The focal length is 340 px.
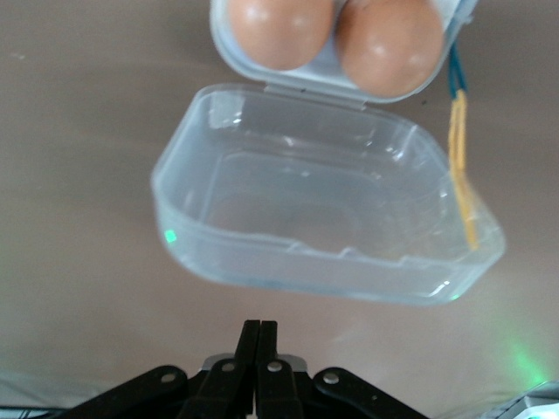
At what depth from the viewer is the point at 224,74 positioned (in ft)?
0.62

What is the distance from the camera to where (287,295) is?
338mm

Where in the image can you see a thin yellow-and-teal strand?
(462, 157)

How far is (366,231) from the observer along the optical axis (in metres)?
0.27

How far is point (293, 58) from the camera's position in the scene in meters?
0.14

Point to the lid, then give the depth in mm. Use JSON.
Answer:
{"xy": [323, 219], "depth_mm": 262}

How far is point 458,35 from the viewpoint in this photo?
0.17 meters

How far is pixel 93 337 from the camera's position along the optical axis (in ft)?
1.33

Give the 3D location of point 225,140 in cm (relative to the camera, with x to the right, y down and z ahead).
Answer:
(-3.6, -4.7, 21.8)

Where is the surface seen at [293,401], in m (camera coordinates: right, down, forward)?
(0.003, 0.051, 0.092)

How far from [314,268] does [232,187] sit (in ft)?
0.28

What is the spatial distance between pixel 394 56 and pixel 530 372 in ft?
1.75

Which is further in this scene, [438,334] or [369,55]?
[438,334]

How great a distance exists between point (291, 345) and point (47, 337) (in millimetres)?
295

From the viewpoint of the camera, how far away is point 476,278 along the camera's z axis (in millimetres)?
297

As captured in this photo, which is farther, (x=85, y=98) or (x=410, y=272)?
(x=410, y=272)

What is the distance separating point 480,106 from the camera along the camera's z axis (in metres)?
0.20

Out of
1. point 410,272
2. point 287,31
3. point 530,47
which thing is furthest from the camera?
point 410,272

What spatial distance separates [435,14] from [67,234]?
0.30 metres
